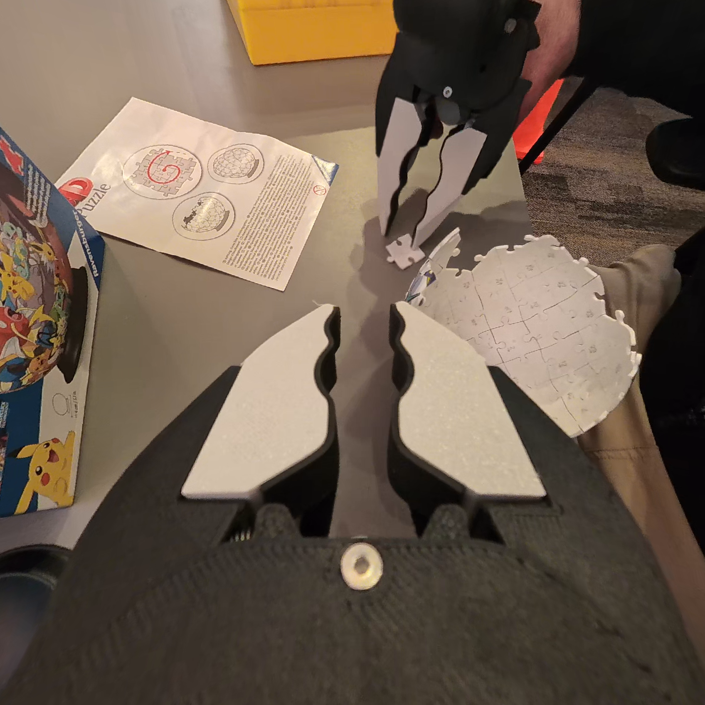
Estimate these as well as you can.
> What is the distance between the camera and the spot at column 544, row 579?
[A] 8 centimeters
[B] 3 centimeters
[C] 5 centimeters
[C] 5 centimeters
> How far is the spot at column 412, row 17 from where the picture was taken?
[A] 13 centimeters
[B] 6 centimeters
[A] 13 centimeters
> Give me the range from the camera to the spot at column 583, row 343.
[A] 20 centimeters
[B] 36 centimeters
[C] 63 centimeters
[A] 20 centimeters
